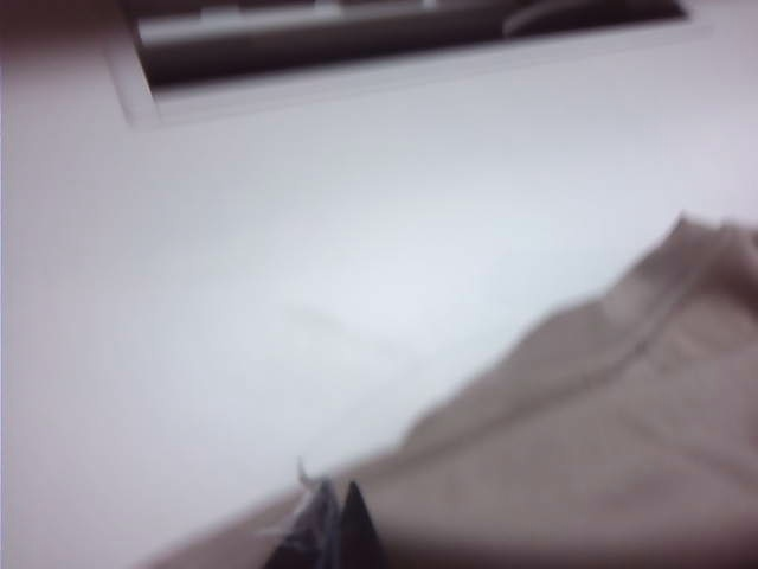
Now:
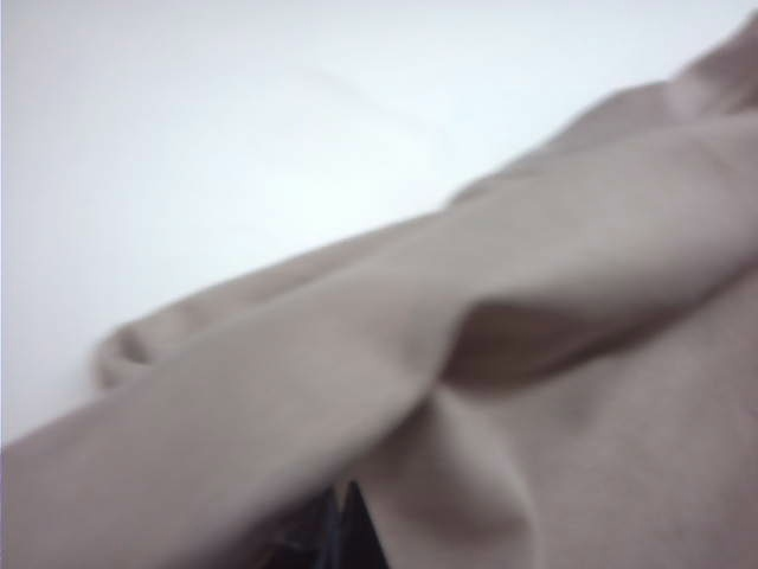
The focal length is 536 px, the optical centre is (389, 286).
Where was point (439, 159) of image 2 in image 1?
[402, 370]
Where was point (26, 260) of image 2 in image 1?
[22, 506]
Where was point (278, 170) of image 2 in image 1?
[254, 397]
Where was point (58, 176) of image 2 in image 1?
[58, 424]
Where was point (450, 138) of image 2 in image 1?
[411, 350]
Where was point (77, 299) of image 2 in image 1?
[63, 542]
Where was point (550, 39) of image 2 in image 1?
[495, 254]
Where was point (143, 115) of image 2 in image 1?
[137, 362]
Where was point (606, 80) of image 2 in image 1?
[552, 282]
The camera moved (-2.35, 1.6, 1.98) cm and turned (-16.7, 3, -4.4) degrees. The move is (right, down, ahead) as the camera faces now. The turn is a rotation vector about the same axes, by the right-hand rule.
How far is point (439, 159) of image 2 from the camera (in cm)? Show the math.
Match in image 1: (402, 370)
Lens distortion: small
Corrected for the turn = (402, 370) rotated by (16.7, -3, 4.4) degrees = (373, 212)
Disparity in x = 373 − 439 = -66 px
Pixels from centre = 373 − 389 = -16 px
Depth = (focal length × move right − pixels from centre × move ahead) / disparity = (536 × (-2.35) − (-16) × 1.98) / (-66) = (-1259.6 − (-31.68)) / (-66) = -1227.92 / (-66) = 18.6 cm
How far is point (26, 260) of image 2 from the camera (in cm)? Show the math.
Match in image 1: (22, 506)
Lens distortion: small
Corrected for the turn = (22, 506) rotated by (16.7, -3, 4.4) degrees = (-4, 315)
Disparity in y = 315 − 260 = 55 px
Pixels from centre = 315 − 286 = 29 px
Depth = (focal length × move down − pixels from centre × move ahead) / disparity = (536 × 1.6 − 29 × 1.98) / 55 = (857.6 − 57.42) / 55 = 800.18 / 55 = 14.5 cm
